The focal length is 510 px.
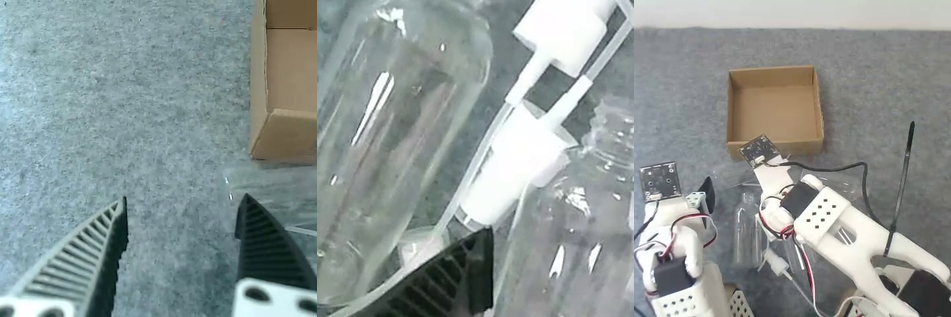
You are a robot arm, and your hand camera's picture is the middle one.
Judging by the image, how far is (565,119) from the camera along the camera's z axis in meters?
0.172

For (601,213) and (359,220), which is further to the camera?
(359,220)

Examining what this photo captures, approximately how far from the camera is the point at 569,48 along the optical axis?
155 mm

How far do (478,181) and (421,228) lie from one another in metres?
0.028

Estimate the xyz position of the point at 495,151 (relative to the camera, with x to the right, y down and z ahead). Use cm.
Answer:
(0.6, -0.2, 16.9)

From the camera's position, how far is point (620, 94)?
6.55 inches

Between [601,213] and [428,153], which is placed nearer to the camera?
[601,213]

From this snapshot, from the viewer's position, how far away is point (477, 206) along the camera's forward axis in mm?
172

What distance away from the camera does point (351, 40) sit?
17.0 centimetres

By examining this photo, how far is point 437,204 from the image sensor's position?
0.599 ft

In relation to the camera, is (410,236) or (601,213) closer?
(601,213)

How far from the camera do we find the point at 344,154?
17.0 centimetres

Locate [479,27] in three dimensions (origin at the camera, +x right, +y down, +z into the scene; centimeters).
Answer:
(0.2, -4.2, 16.7)

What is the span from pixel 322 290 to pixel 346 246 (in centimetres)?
1.5

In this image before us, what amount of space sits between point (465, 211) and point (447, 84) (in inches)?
1.69

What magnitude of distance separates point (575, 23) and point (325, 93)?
8.3 cm

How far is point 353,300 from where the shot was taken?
185mm

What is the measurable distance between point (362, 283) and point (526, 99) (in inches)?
3.15

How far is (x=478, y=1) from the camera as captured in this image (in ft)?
0.552

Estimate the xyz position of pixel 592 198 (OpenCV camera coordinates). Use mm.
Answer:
(32, 11, 138)

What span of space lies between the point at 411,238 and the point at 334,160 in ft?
0.119
